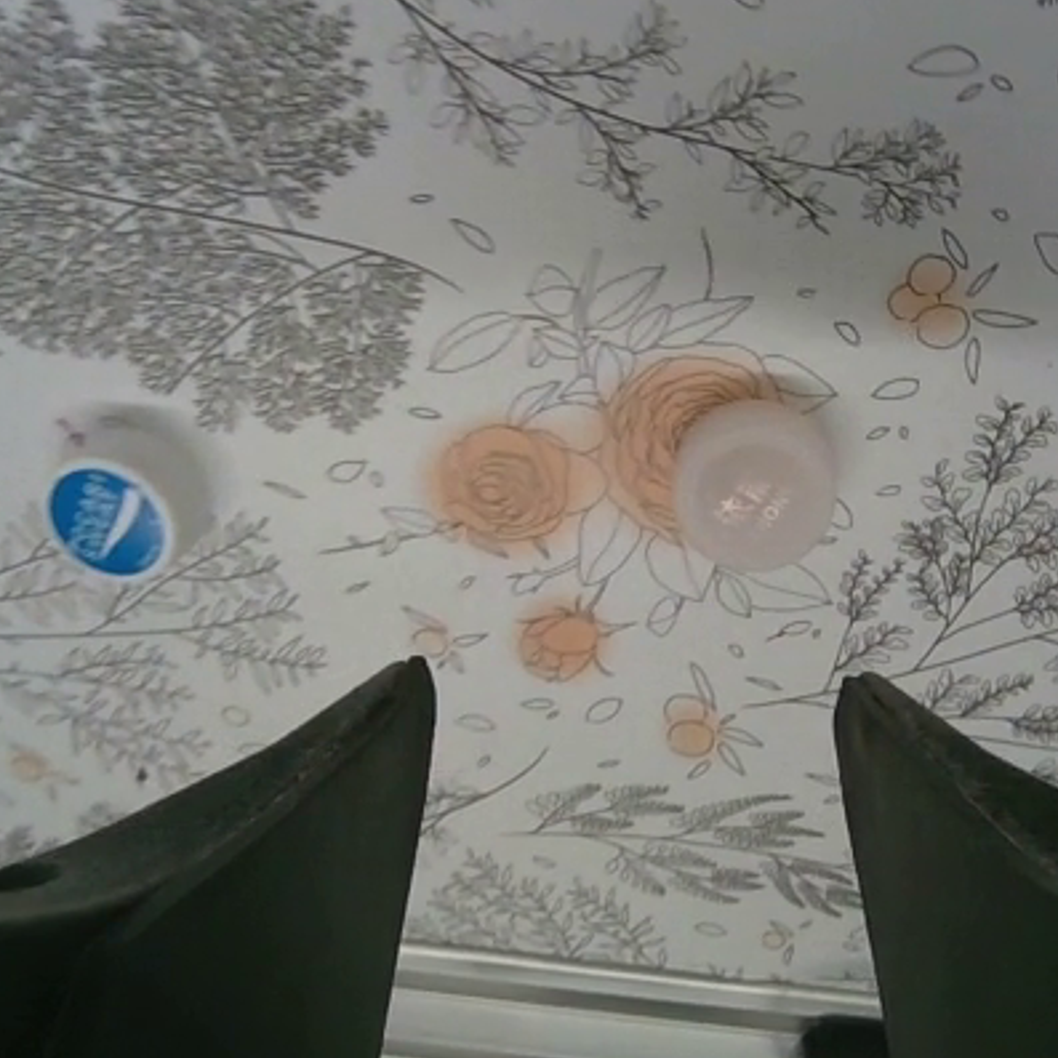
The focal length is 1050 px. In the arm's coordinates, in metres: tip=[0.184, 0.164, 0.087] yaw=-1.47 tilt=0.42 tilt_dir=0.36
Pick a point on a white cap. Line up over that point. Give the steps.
White cap: pixel (755, 465)
Going straight down, the gripper lands at: (675, 510)
Gap right in the image ≈ 0.015 m
Gap up in the image ≈ 0.010 m
Image right, in the arm's axes = (cos(yaw), sin(yaw)) = (cos(-1.47), sin(-1.47)) = (0.101, -0.995)
Image up, in the arm's axes = (-sin(yaw), cos(yaw)) = (0.995, 0.101)
Move = gap right × image right + gap up × image up = 0.015 × (0.101, -0.995) + 0.010 × (0.995, 0.101) = (0.011, -0.014) m
Target = tip + move = (0.184, 0.164) + (0.011, -0.014) = (0.195, 0.150) m
Distance to move = √(0.011² + (-0.014)²) = 0.018 m
Already lined up (within 0.02 m)? 0.018 < 0.02, so yes
